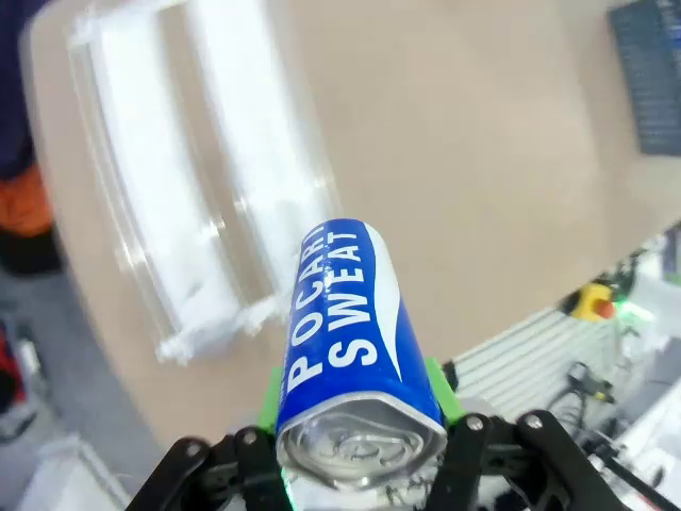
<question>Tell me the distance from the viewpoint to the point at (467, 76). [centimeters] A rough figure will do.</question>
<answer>about 43 centimeters</answer>
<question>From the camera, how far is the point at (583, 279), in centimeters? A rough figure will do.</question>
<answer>about 53 centimeters</answer>
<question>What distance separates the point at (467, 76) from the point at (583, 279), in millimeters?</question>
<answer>about 363 millimeters</answer>
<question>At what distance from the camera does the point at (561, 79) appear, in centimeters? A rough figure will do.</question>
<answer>about 46 centimeters</answer>
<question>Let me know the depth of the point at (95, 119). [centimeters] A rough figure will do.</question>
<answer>about 33 centimeters</answer>
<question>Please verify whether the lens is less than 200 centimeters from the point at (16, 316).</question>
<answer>yes</answer>
